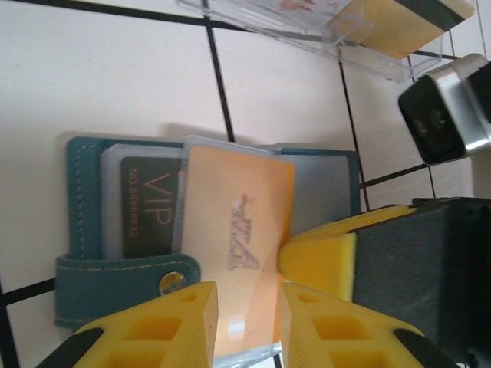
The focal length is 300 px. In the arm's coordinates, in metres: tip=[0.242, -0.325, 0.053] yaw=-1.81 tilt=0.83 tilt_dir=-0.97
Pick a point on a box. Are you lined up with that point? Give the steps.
Box: pixel (307, 23)
Going straight down, the gripper lands at: (202, 281)
Offset right in the image ≈ 0.075 m
Offset up in the image ≈ 0.144 m
Image right, in the arm's axes = (cos(yaw), sin(yaw)) = (cos(-1.81), sin(-1.81)) = (-0.237, -0.972)
Image up, in the arm's axes = (-sin(yaw), cos(yaw)) = (0.972, -0.237)
Move = offset right · image right + offset up · image up = 0.075 · (-0.237, -0.972) + 0.144 · (0.972, -0.237) = (0.122, -0.107) m
New position = tip + move = (0.242, -0.325) + (0.122, -0.107) = (0.364, -0.432) m
Distance to move = √(0.122² + (-0.107)²) = 0.162 m
Lined up (within 0.02 m)? 0.162 ≥ 0.02, so no
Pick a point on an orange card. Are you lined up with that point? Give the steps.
Orange card: pixel (238, 222)
Going straight down, the gripper lands at: (202, 281)
Offset right in the image ≈ 0.018 m
Offset up in the image ≈ 0.022 m
Image right, in the arm's axes = (cos(yaw), sin(yaw)) = (cos(-1.81), sin(-1.81)) = (-0.237, -0.972)
Image up, in the arm's axes = (-sin(yaw), cos(yaw)) = (0.972, -0.237)
Move = offset right · image right + offset up · image up = 0.018 · (-0.237, -0.972) + 0.022 · (0.972, -0.237) = (0.017, -0.023) m
New position = tip + move = (0.242, -0.325) + (0.017, -0.023) = (0.259, -0.348) m
Distance to move = √(0.017² + (-0.023)²) = 0.029 m
Lined up (within 0.02 m)? 0.029 ≥ 0.02, so no
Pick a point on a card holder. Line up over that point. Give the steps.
Card holder: pixel (84, 199)
Going straight down, the gripper lands at: (202, 281)
Offset right in the image ≈ -0.041 m
Offset up in the image ≈ 0.030 m
Image right, in the arm's axes = (cos(yaw), sin(yaw)) = (cos(-1.81), sin(-1.81)) = (-0.237, -0.972)
Image up, in the arm's axes = (-sin(yaw), cos(yaw)) = (0.972, -0.237)
Move = offset right · image right + offset up · image up = -0.041 · (-0.237, -0.972) + 0.030 · (0.972, -0.237) = (0.039, 0.033) m
New position = tip + move = (0.242, -0.325) + (0.039, 0.033) = (0.281, -0.292) m
Distance to move = √(0.039² + 0.033²) = 0.051 m
Lined up already (within 0.02 m)? 0.051 ≥ 0.02, so no
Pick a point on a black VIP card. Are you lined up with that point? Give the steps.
Black VIP card: pixel (149, 207)
Going straight down, the gripper lands at: (202, 281)
Offset right in the image ≈ -0.020 m
Offset up in the image ≈ 0.028 m
Image right, in the arm's axes = (cos(yaw), sin(yaw)) = (cos(-1.81), sin(-1.81)) = (-0.237, -0.972)
Image up, in the arm's axes = (-sin(yaw), cos(yaw)) = (0.972, -0.237)
Move = offset right · image right + offset up · image up = -0.020 · (-0.237, -0.972) + 0.028 · (0.972, -0.237) = (0.032, 0.013) m
New position = tip + move = (0.242, -0.325) + (0.032, 0.013) = (0.274, -0.312) m
Distance to move = √(0.032² + 0.013²) = 0.035 m
Lined up (within 0.02 m)? 0.035 ≥ 0.02, so no
